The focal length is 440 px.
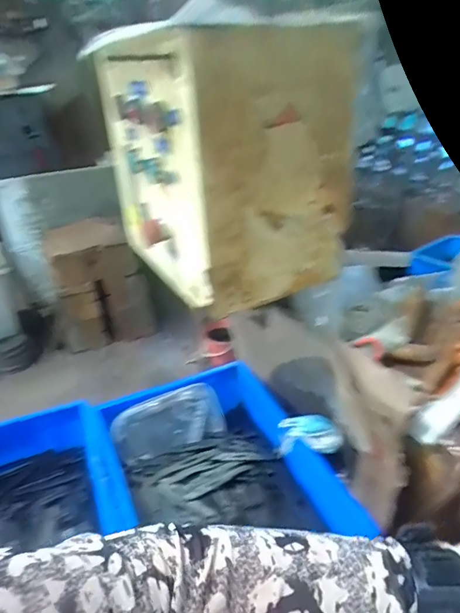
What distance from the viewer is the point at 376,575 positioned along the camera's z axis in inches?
9.30

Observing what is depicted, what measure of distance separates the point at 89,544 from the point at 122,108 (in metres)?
0.52

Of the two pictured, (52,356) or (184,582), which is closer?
(184,582)

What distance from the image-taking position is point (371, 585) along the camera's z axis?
0.762 feet

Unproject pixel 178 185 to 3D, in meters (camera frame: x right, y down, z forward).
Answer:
(-0.061, -0.143, 0.518)

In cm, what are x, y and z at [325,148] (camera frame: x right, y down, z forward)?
(10.7, -17.7, 49.1)

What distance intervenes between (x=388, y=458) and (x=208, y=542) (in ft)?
1.23

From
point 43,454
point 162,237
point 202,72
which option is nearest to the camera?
point 202,72

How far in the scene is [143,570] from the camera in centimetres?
20.3

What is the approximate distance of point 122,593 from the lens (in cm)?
18.6

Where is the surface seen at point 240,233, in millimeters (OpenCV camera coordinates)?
(12, -82, 488)

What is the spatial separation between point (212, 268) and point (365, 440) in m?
0.29

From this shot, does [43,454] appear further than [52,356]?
No

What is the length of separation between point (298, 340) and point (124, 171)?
0.38 meters

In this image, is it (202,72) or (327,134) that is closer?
(202,72)

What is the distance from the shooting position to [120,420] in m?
0.80

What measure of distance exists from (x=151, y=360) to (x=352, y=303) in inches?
62.98

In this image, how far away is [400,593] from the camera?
0.23m

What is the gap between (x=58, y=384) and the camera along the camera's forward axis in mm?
2109

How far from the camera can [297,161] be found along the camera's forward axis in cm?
48.6

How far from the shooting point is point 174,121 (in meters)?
0.45

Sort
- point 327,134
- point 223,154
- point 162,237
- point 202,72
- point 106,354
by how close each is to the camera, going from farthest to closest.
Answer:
point 106,354 → point 162,237 → point 327,134 → point 223,154 → point 202,72

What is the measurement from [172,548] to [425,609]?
5.46 inches
